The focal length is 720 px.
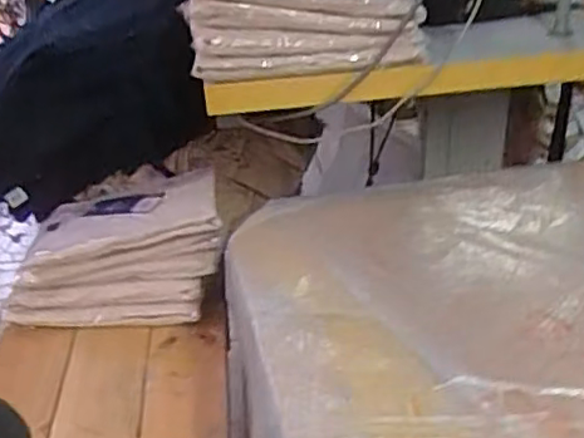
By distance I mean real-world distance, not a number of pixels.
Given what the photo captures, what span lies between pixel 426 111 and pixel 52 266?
51.6cm

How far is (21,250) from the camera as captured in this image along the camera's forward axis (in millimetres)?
1933

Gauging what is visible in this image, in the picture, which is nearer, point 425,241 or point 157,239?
point 425,241

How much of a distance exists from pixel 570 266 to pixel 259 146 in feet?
2.102

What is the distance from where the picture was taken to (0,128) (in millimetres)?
1042

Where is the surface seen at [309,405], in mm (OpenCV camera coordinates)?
(12, 131, 494)

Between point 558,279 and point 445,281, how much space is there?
0.097 metres

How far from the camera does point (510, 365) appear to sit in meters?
0.520

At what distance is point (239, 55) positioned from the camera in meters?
0.816

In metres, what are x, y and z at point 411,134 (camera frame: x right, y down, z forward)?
(0.232, -0.162, 1.420)

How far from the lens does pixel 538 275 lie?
639 millimetres

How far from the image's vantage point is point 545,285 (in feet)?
2.047

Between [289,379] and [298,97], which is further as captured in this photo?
[298,97]

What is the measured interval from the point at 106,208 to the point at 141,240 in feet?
0.278

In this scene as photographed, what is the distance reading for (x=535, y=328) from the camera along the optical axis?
572 millimetres

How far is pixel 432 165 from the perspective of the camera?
3.317ft

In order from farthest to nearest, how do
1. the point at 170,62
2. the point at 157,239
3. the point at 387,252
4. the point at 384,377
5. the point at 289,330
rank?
the point at 170,62
the point at 157,239
the point at 387,252
the point at 289,330
the point at 384,377

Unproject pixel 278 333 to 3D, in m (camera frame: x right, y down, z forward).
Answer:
(-0.011, 0.093, 0.577)

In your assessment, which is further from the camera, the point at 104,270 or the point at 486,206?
the point at 104,270

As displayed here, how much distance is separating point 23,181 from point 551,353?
32.02 inches

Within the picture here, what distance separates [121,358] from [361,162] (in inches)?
26.13

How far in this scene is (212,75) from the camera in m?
0.823

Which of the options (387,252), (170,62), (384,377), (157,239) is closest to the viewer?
(384,377)
